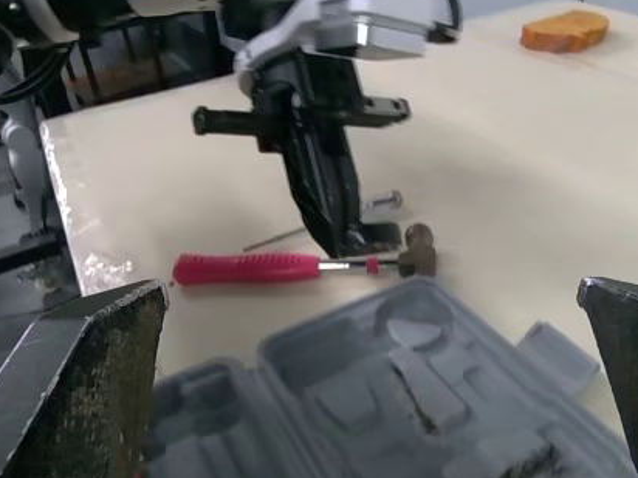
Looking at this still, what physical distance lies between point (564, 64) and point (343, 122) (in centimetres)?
52.3

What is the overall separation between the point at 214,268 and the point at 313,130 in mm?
142

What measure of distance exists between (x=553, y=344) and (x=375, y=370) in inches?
3.72

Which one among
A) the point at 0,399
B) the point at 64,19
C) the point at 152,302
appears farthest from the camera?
the point at 64,19

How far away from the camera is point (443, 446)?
0.282 m

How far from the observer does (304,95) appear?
0.303 meters

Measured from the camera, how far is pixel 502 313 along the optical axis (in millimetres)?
367

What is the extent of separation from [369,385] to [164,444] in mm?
108

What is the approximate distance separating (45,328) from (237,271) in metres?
0.338

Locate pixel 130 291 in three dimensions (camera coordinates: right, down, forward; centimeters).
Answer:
(-2.8, 0.8, 8.8)

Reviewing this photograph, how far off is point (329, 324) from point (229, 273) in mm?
95

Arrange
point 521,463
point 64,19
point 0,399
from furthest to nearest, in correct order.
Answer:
point 64,19 → point 521,463 → point 0,399

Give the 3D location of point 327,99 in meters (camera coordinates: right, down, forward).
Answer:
(0.004, -0.069, 0.304)

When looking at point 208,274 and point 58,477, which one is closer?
point 58,477

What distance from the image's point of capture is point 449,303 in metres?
0.359

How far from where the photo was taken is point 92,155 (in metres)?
0.622

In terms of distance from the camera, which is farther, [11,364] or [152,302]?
[152,302]

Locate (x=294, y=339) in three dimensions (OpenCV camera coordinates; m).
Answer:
(-0.014, 0.056, 0.338)

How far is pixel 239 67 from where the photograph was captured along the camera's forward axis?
0.341 metres

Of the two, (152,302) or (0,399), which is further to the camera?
(152,302)

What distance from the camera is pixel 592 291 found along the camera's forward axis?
0.328 ft

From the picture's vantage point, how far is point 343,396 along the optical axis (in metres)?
0.311

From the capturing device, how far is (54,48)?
36.8 centimetres
